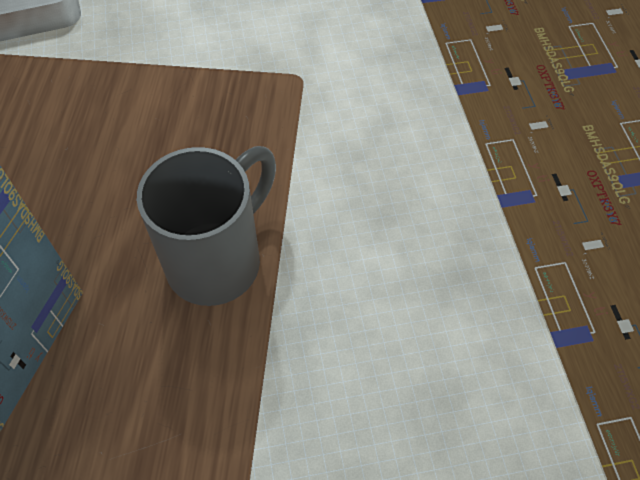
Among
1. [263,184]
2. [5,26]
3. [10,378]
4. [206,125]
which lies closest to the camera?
[10,378]

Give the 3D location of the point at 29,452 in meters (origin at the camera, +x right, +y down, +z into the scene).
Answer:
(-0.180, 0.131, 0.428)

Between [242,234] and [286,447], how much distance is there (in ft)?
0.444

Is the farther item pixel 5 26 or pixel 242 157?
pixel 5 26

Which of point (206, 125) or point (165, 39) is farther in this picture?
point (165, 39)

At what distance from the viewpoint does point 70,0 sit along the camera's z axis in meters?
0.605

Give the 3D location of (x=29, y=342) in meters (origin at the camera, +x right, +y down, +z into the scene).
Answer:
(-0.183, 0.064, 0.436)

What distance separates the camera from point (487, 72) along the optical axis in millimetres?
1808

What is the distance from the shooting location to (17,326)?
0.417m

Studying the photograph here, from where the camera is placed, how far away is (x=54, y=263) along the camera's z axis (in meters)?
0.436

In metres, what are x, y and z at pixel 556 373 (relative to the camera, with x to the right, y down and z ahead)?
(0.156, 0.088, 0.456)

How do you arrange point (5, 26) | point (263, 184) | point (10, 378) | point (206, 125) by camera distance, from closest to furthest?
1. point (10, 378)
2. point (263, 184)
3. point (206, 125)
4. point (5, 26)

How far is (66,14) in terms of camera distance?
0.609m

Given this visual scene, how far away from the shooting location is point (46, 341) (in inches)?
17.93

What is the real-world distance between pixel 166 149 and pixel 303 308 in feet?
0.580

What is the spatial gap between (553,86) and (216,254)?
61.69 inches

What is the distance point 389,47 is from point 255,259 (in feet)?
0.816

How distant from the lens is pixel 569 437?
435 millimetres

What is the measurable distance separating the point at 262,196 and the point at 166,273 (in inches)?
3.42

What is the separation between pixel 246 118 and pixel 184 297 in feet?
0.551

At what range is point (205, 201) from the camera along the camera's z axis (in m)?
0.484

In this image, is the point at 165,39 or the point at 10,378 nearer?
the point at 10,378

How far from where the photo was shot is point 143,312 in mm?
477
